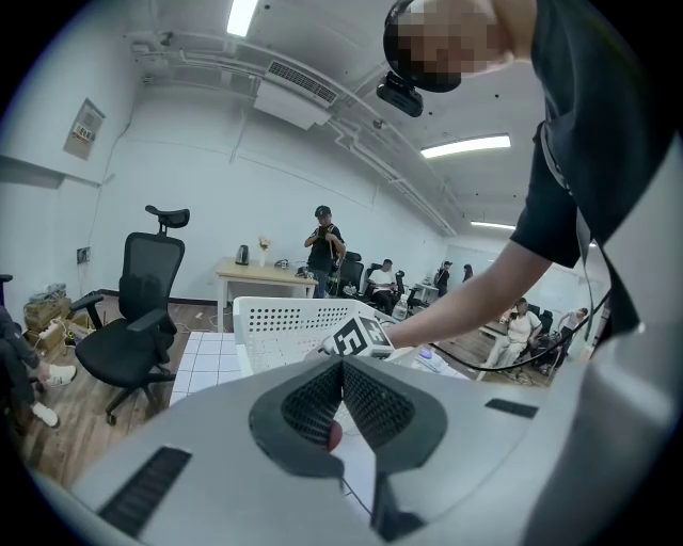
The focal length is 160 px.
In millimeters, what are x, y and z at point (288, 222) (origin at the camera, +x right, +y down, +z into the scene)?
(-782, -817, 2337)

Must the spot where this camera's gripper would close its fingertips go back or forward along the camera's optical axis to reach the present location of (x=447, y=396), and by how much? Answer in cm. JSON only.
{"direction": "back", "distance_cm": 6.3}

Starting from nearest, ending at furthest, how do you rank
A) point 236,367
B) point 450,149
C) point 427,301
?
1. point 236,367
2. point 450,149
3. point 427,301

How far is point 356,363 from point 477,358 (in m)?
3.341

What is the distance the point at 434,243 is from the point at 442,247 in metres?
0.680

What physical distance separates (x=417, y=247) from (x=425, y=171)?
2.074m

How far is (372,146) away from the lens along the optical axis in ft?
7.973

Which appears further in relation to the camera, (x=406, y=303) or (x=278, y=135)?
(x=278, y=135)

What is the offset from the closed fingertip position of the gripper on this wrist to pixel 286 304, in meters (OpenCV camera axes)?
(-0.134, 0.015, 0.258)

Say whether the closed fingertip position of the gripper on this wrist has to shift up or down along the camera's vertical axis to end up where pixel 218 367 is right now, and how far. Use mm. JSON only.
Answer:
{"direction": "down", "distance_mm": 188}

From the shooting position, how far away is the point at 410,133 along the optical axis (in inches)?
87.40

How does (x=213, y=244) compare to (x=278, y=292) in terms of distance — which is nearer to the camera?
(x=213, y=244)

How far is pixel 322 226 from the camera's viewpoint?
1854 mm

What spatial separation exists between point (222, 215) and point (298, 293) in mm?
1676

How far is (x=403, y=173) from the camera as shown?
3.012 meters

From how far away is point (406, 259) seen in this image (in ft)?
13.563

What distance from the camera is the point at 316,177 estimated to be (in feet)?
7.787

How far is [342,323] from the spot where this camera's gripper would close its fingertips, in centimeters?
14.3

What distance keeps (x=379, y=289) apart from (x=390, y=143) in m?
2.730

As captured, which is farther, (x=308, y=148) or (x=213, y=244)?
(x=308, y=148)

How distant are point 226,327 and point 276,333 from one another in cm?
180.8

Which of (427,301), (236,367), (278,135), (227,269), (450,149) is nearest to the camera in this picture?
(236,367)

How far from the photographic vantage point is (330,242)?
1.875 metres

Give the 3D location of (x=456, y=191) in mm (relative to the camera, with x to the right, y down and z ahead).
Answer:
(3208, -2332, 3587)

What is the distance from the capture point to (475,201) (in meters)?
3.580

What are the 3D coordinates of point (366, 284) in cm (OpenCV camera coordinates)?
(58.7, 18.9, 350.7)

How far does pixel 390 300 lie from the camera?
111.76 inches
